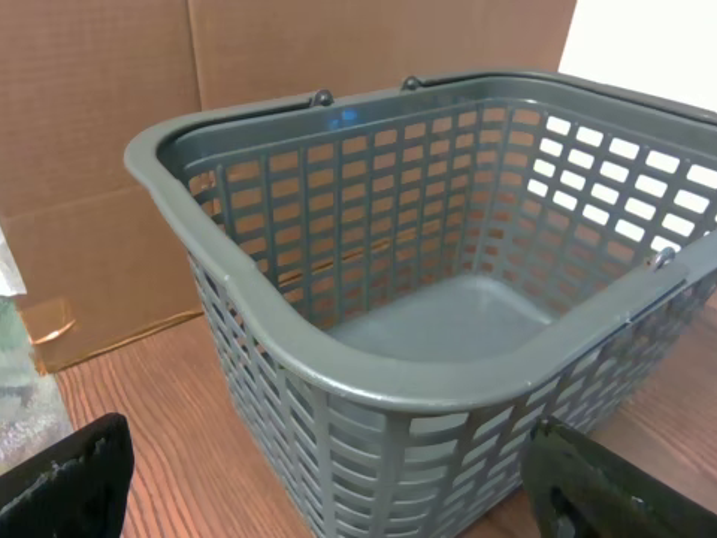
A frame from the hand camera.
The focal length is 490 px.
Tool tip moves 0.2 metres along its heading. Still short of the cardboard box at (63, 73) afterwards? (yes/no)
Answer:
yes
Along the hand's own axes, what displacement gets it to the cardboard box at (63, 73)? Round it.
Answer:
It's 21 centimetres to the left, 4 centimetres up and 34 centimetres forward.
